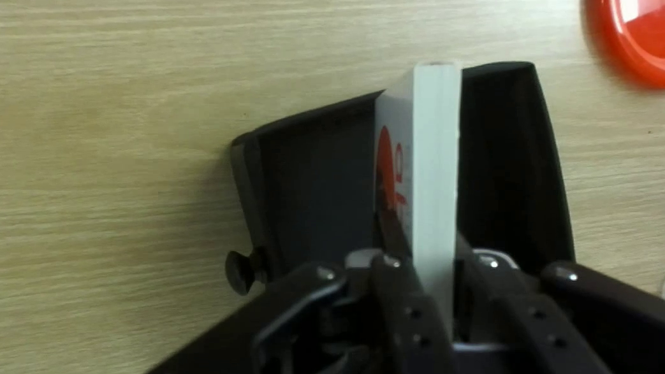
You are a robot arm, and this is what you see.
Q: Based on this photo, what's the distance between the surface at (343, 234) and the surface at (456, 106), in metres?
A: Close to 0.169 m.
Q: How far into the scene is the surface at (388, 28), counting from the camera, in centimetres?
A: Depth: 29.6 cm.
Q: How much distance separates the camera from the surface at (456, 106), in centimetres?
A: Close to 13.0 cm.
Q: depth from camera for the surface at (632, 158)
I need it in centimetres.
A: Around 36.9 cm.
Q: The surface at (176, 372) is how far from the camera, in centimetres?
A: Looks like 8.6 cm.
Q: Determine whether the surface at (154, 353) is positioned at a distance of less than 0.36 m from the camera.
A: Yes
